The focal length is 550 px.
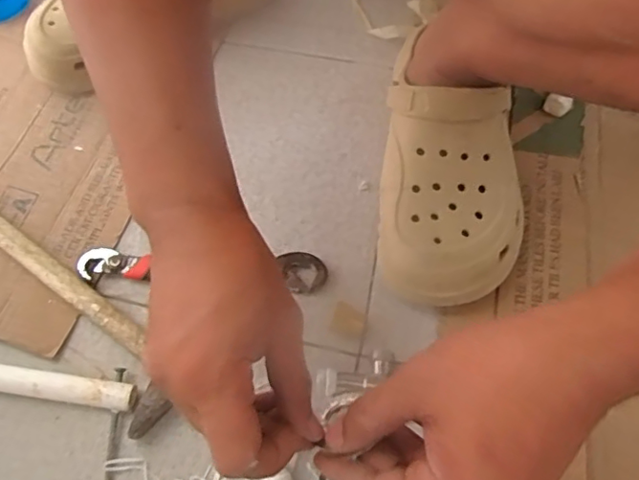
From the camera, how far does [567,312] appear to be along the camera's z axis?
242 mm

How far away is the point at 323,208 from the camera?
0.502m

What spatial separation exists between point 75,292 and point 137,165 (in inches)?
7.99

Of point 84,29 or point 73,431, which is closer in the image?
point 84,29

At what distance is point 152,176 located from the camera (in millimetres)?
274

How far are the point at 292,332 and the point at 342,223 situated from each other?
0.220 meters

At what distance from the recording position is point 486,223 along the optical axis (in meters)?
0.441

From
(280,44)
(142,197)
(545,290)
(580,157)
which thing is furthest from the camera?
(280,44)

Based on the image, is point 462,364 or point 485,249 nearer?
point 462,364

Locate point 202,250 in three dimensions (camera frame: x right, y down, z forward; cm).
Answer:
(-5.7, 0.5, 26.3)

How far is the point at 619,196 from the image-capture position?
51.1cm

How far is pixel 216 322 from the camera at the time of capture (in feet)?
0.809

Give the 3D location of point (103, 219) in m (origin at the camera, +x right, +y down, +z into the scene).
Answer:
(-0.195, -0.018, 0.480)

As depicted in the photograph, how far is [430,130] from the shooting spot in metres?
0.444

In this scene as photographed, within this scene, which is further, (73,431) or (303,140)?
(303,140)

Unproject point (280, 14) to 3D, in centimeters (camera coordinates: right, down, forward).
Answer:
(-4.4, -25.5, 61.2)

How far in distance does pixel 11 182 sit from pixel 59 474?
264 millimetres

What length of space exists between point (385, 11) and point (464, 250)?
313mm

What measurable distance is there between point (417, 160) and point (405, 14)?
234 millimetres

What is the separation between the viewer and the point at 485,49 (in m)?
0.381

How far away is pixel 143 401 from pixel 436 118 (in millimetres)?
308

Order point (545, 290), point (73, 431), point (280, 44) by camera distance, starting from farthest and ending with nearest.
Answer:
point (280, 44), point (545, 290), point (73, 431)

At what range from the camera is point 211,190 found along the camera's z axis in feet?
0.913
